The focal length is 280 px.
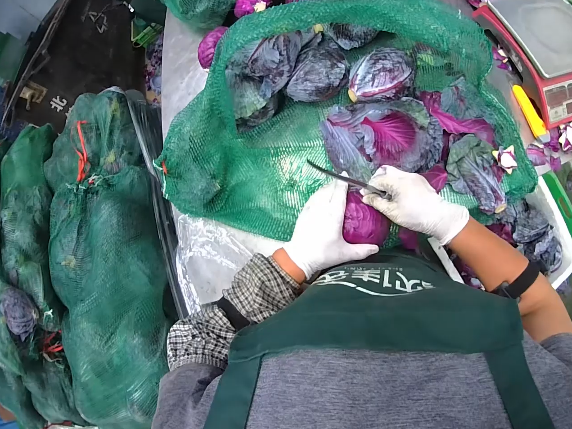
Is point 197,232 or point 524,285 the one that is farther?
point 197,232

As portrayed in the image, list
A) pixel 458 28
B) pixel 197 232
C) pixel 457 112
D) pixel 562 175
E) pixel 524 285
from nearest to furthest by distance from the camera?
pixel 524 285, pixel 458 28, pixel 457 112, pixel 197 232, pixel 562 175

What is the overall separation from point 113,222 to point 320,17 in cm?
55.1

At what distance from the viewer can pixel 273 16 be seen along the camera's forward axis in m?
0.341

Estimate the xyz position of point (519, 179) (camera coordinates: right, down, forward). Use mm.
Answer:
(432, -62, 378)

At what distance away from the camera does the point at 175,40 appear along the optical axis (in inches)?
28.20

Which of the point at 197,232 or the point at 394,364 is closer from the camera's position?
the point at 394,364

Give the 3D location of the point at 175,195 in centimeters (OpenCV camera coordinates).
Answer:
(-22.3, -3.3, 51.9)

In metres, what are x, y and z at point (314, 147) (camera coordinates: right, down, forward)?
(0.053, -0.130, 0.526)

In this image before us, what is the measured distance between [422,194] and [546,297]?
21.1cm

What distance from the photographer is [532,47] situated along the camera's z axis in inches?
11.38

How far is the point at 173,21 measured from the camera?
737 mm

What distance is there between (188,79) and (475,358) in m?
0.805

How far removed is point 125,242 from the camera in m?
0.536

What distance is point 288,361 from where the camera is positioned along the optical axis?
18.0cm

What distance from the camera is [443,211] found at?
0.998 ft

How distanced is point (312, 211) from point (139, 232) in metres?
0.418

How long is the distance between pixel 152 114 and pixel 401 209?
93.0 cm

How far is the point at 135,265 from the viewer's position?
52.8cm

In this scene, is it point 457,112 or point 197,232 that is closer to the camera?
point 457,112

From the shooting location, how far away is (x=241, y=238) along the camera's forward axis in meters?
0.549

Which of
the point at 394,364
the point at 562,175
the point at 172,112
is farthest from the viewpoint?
the point at 562,175

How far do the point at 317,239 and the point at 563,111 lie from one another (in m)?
0.563
